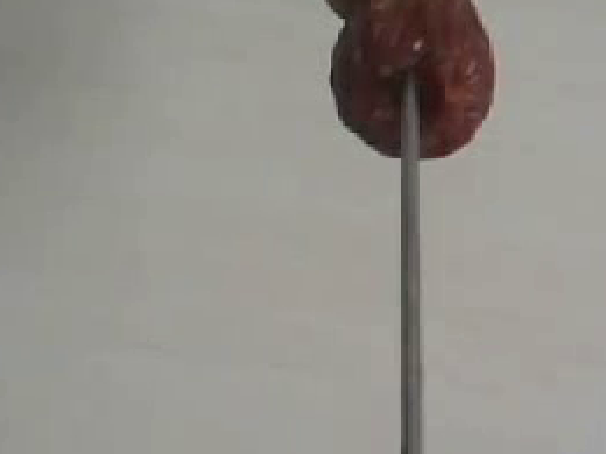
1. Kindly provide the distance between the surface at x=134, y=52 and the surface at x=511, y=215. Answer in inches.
about 4 in
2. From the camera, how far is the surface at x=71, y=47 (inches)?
about 11 in
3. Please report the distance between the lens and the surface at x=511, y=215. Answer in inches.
about 10 in
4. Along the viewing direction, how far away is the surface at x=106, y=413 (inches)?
about 10 in
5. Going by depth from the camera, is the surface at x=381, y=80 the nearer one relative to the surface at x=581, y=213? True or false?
true
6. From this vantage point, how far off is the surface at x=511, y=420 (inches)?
about 10 in
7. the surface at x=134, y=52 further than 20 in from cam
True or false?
false
